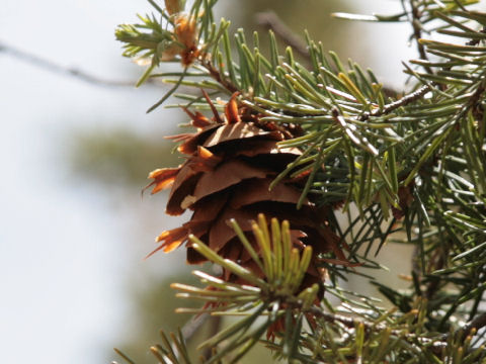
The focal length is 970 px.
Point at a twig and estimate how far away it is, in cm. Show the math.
Location: (398, 103)
Edges: (361, 120), (429, 88)
Apparent size = √((429 - 361)² + (120 - 88)²) = 75 px
Physical size ≈ 1.7 cm
Depth = focal length × physical size / apparent size = 970 × 1.7 / 75 = 22.0 cm
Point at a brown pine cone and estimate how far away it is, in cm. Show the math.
Location: (239, 189)
Edges: (172, 137), (344, 260)
Apparent size = √((344 - 172)² + (260 - 137)²) = 211 px
Physical size ≈ 5.2 cm
Depth = focal length × physical size / apparent size = 970 × 5.2 / 211 = 23.9 cm
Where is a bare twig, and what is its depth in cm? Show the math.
Location: (281, 31)
Edges: (257, 13), (308, 54)
Apparent size = √((308 - 257)² + (54 - 13)²) = 65 px
Physical size ≈ 2.4 cm
Depth = focal length × physical size / apparent size = 970 × 2.4 / 65 = 35.8 cm
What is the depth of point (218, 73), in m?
0.262
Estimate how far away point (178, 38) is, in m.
0.243
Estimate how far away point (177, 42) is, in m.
0.240
